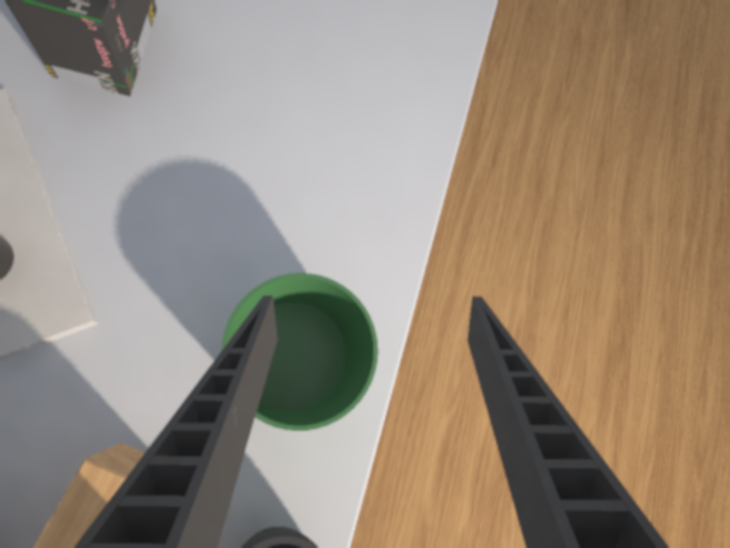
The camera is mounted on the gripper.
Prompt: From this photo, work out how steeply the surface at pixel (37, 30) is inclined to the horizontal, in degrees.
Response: 90°

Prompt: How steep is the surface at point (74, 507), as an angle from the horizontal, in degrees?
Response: 0°

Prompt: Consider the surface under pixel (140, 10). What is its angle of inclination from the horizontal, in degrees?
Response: 90°

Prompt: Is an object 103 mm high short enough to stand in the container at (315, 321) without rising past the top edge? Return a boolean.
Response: false

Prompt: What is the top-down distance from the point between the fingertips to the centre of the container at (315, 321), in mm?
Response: 10 mm

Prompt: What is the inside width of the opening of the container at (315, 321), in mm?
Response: 74 mm

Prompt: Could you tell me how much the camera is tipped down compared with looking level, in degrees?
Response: 71°

